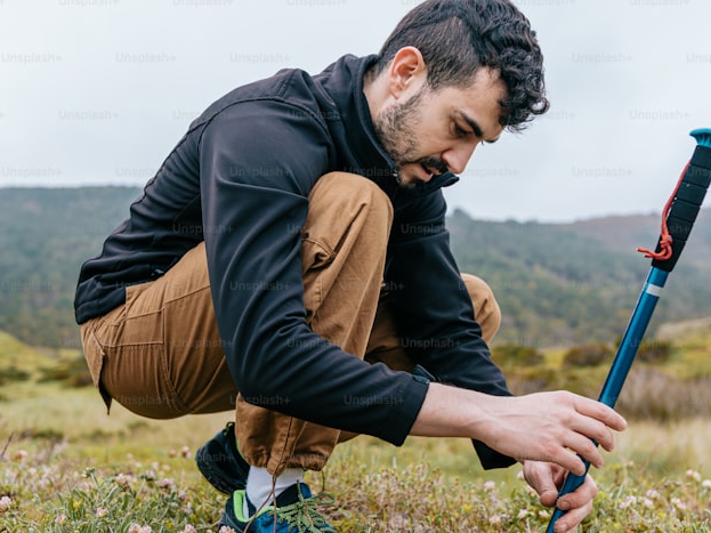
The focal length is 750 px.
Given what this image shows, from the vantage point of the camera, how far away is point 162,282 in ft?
8.79

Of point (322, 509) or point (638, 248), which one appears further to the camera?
point (322, 509)

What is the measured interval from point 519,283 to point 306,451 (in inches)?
1457

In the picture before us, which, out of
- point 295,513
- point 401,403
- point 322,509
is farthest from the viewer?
point 322,509

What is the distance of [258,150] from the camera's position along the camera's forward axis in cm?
234

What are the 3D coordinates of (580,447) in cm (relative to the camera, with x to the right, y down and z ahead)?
(63, 51, 212)

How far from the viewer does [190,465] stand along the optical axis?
464cm

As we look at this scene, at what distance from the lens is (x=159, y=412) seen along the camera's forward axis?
2.93 m

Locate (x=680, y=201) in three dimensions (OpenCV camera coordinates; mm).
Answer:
(964, -191, 2307)

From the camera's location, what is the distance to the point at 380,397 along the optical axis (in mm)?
2080

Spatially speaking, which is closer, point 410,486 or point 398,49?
point 398,49

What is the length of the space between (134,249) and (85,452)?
3338 mm

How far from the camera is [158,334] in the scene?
2.65 meters

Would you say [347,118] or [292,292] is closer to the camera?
[292,292]

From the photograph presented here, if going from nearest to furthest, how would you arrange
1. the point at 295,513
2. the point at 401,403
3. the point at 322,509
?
1. the point at 401,403
2. the point at 295,513
3. the point at 322,509

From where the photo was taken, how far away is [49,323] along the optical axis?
40891 mm

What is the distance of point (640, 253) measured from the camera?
240cm

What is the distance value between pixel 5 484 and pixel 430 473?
2.06 meters

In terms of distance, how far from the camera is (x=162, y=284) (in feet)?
8.76

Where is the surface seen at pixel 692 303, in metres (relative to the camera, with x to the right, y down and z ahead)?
(20.79, 2.30, 47.76)

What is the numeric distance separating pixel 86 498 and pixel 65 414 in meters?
11.4

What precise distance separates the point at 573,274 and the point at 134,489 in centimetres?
4362

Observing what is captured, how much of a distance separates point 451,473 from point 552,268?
140 ft
